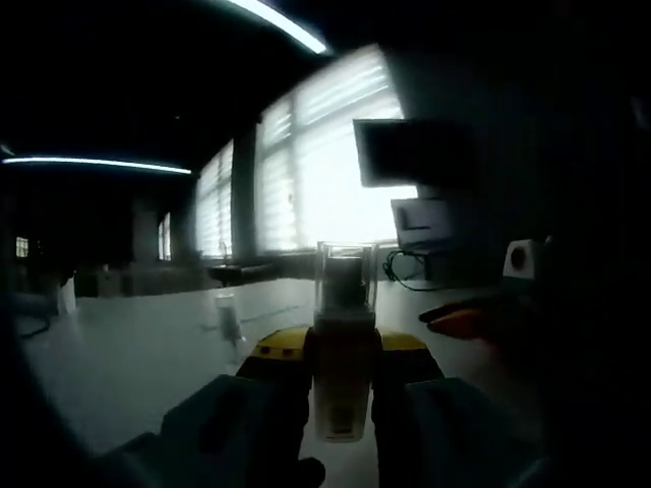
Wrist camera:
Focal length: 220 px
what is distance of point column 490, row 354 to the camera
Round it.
7 in
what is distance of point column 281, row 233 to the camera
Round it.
72 in
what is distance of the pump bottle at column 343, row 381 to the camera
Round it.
4 in
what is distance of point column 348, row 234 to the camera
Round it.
57 in
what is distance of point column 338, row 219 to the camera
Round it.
59 in
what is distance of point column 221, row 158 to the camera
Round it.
103 in
